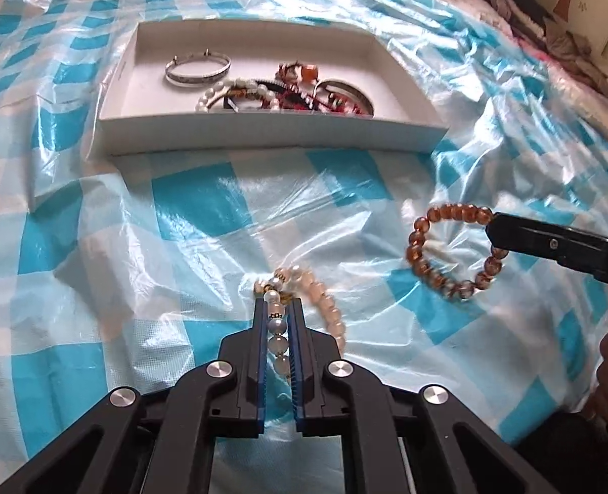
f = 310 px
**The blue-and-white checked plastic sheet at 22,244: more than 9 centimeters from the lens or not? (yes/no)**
Yes.

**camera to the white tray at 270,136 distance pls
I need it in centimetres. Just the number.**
21.6

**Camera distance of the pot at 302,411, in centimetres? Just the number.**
No pot in view.

